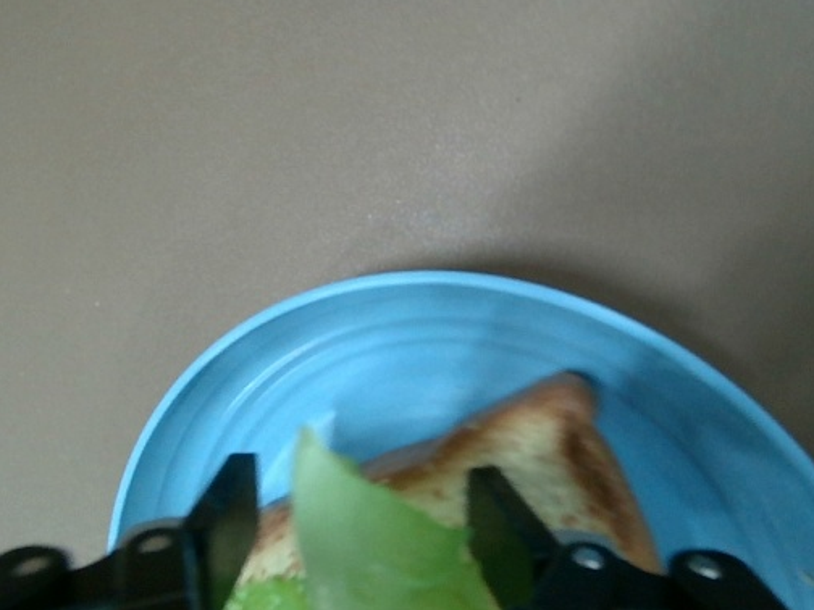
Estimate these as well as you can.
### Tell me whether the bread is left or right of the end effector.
right

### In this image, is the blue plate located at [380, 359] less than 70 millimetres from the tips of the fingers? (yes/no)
yes

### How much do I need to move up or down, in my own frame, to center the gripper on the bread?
24 millimetres up

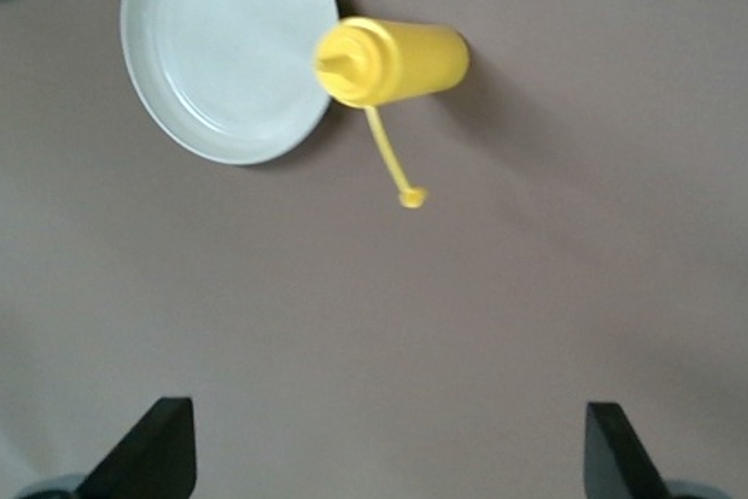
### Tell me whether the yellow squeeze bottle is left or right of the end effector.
left

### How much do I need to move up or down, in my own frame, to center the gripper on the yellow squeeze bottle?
95 millimetres up

